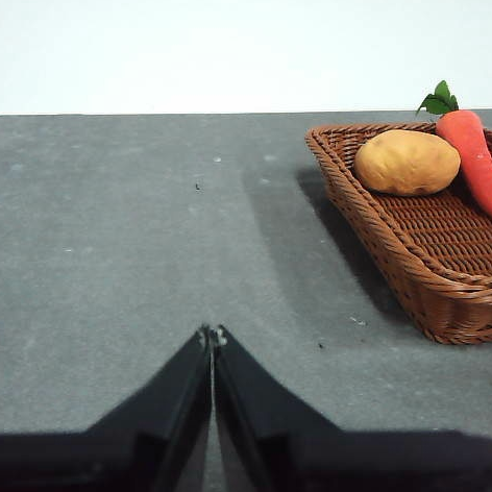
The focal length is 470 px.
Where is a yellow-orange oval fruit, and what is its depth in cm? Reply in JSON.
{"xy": [399, 162], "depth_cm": 43.5}
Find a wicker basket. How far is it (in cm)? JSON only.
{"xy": [467, 263], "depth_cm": 36.6}
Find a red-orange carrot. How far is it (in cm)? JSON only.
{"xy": [460, 125], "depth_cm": 46.0}
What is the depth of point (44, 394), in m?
0.267
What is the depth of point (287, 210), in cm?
46.2
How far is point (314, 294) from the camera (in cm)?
34.8
